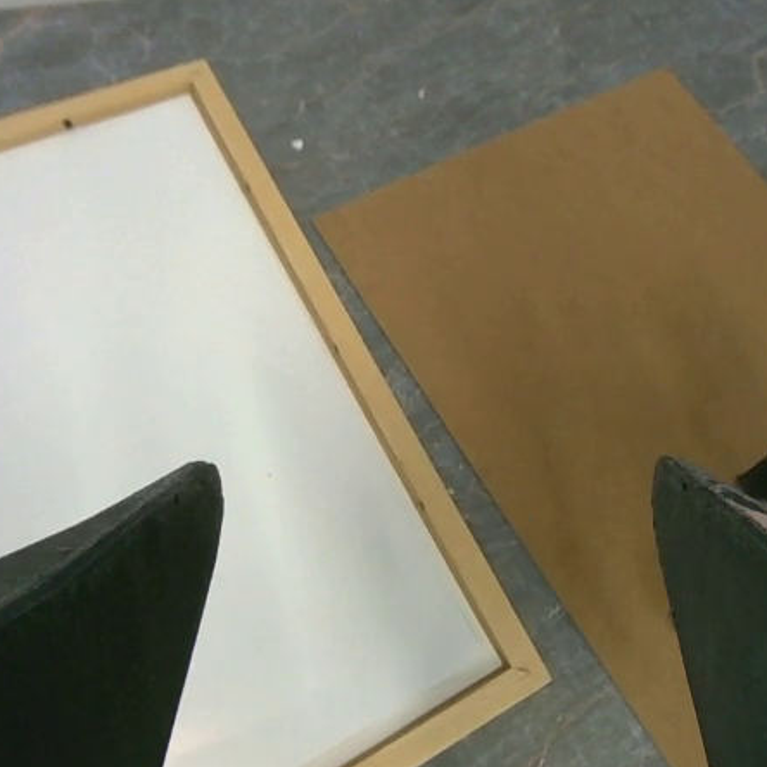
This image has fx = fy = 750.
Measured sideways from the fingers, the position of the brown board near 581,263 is 9.4 cm right.
